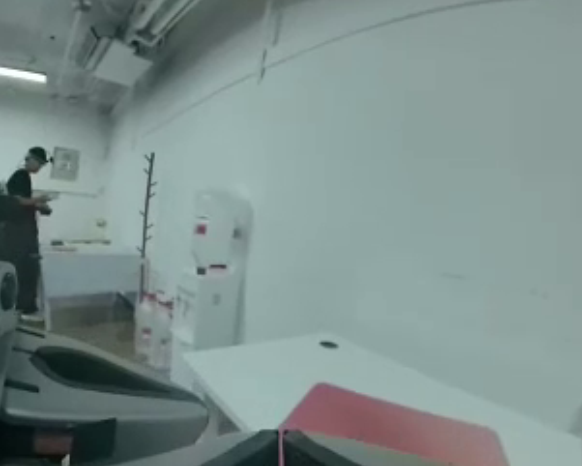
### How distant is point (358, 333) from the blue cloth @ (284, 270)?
blue cloth not found

